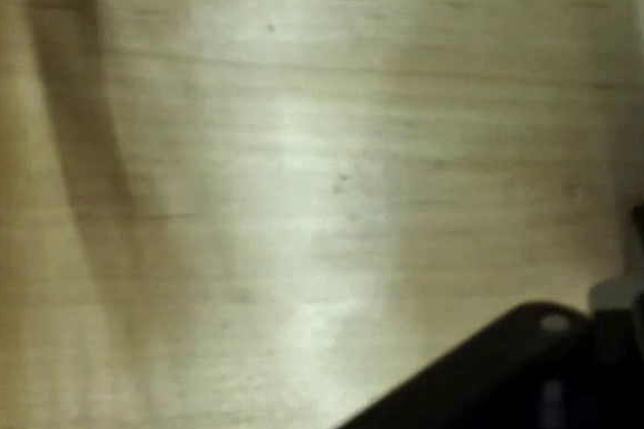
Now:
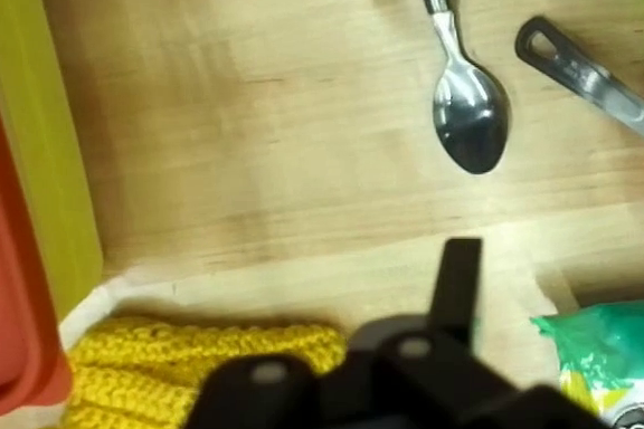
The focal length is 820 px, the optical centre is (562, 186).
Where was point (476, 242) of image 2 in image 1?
moved
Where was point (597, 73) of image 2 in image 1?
out of view
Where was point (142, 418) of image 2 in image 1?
out of view
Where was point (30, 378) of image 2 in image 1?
out of view
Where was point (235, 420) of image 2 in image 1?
on the gripper
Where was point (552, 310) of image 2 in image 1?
out of view
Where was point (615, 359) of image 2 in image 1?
out of view
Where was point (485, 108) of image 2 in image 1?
out of view
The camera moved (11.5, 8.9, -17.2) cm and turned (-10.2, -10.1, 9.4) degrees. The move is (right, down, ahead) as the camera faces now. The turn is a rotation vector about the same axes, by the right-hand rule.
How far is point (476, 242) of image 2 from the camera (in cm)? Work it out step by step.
Same point in image 1: it moved, so can't triangulate
Depth by eye ~ 15.3 cm
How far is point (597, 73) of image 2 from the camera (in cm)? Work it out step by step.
Same point in image 1: out of view, so can't triangulate
Depth by eye ~ 35.0 cm
